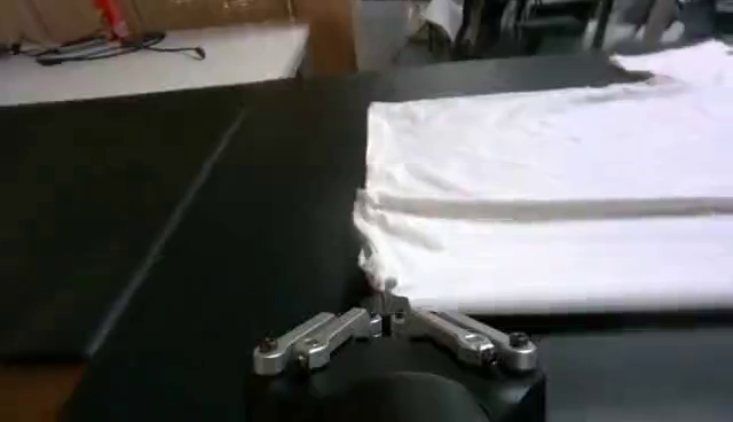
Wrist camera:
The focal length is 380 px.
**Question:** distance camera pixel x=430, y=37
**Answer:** 3568 mm.

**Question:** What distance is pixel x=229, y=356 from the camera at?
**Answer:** 240 mm.

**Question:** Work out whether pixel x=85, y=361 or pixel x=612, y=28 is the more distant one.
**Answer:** Pixel x=612, y=28.

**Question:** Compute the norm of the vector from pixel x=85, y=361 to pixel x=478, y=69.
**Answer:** 594 mm.

